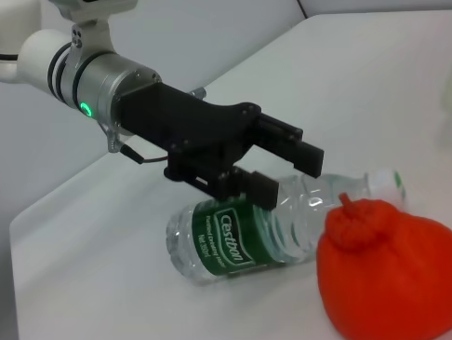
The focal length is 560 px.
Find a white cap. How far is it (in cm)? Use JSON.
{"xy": [384, 183], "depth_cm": 37.3}
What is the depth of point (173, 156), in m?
0.34
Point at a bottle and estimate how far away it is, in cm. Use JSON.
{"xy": [217, 239], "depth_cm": 41.0}
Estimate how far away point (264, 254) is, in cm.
40.0
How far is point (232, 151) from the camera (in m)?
0.35
